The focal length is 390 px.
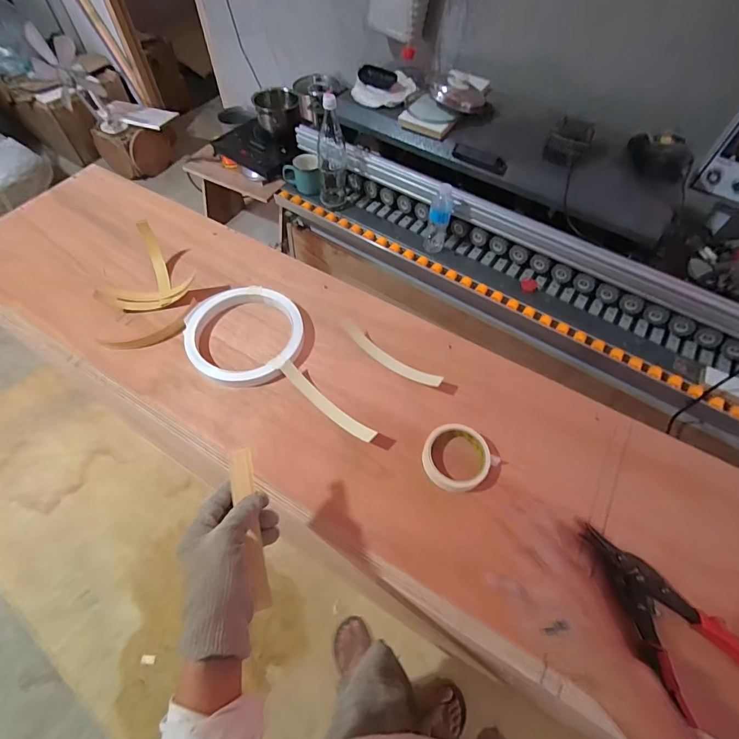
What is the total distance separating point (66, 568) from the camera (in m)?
1.31

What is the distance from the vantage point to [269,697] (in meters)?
1.15

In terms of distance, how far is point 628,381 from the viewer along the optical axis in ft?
3.36

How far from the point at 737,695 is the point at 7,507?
1.90 m

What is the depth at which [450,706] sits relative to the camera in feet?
3.66

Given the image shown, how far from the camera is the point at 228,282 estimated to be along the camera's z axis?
77.1cm

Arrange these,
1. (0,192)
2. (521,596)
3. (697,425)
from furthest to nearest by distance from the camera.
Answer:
(0,192)
(697,425)
(521,596)

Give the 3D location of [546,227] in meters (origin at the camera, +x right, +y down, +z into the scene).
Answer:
(0.449, -0.358, 0.998)

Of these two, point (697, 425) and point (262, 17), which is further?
point (262, 17)

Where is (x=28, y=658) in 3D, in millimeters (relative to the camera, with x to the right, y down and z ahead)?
(-1030, 874, 1193)

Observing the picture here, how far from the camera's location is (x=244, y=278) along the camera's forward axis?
773 mm

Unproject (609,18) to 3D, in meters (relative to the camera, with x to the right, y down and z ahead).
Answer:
(0.670, -0.979, 1.102)

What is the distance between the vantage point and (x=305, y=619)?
1260mm

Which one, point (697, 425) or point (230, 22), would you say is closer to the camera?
point (697, 425)

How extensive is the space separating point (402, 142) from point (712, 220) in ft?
2.94

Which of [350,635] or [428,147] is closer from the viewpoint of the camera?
[428,147]

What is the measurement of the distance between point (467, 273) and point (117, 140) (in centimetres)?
231.6

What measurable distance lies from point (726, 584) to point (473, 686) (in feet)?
2.85

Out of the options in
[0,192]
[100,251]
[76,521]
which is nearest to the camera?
[100,251]

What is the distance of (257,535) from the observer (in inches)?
16.93

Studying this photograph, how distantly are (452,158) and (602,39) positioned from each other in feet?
2.02

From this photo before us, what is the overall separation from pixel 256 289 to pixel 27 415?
146.9cm

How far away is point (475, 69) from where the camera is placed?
1.43 m
